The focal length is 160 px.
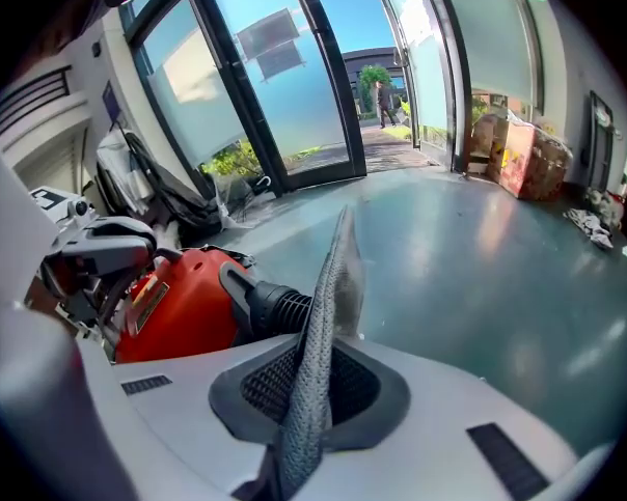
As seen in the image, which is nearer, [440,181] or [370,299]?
[370,299]

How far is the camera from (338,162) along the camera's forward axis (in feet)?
3.849

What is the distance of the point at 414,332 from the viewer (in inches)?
14.99

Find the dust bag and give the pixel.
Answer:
[320, 327]

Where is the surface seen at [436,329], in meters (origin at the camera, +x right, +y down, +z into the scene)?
(0.364, 0.232, 0.361)

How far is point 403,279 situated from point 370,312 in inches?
6.89

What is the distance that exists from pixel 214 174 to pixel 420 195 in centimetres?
199.1

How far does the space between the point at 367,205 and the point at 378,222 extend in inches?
7.14

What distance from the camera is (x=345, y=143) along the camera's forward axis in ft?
3.470

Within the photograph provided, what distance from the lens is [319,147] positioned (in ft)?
3.691

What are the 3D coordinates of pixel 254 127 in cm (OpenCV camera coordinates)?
(-48.3, -102.3, 106.2)

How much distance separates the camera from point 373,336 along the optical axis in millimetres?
416

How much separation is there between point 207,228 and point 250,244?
0.670 m

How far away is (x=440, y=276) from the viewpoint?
466mm

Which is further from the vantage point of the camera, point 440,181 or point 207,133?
point 207,133

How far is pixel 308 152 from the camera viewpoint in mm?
1172

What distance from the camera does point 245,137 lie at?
1.149 m

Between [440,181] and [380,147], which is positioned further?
[380,147]
